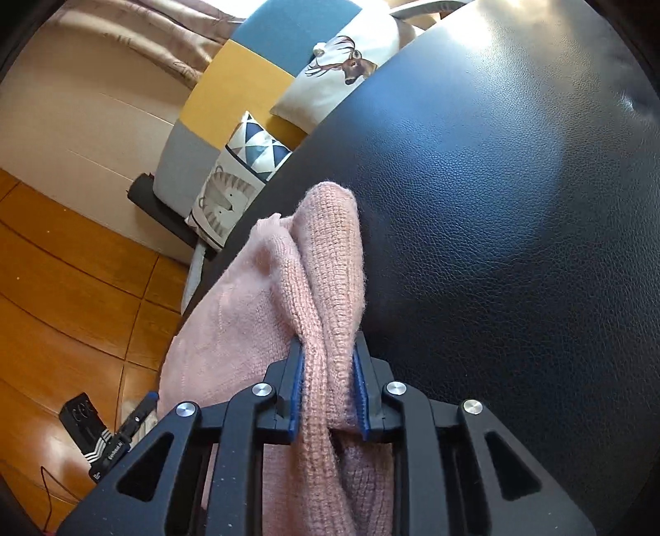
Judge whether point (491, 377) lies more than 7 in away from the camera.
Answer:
No
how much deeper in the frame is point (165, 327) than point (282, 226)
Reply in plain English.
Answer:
From the camera, point (165, 327) is more distant than point (282, 226) by 36.4 in.
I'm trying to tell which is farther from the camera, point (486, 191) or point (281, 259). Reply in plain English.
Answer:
Comparing how far point (486, 191) and point (281, 259) are from the camera, the farther is point (281, 259).
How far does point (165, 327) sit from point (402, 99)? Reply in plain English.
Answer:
Taking depth into account, point (402, 99) and point (165, 327) are 54.1 in apart.
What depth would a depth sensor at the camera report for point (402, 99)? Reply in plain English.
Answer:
Point (402, 99) lies at roughly 8.1 in from the camera.
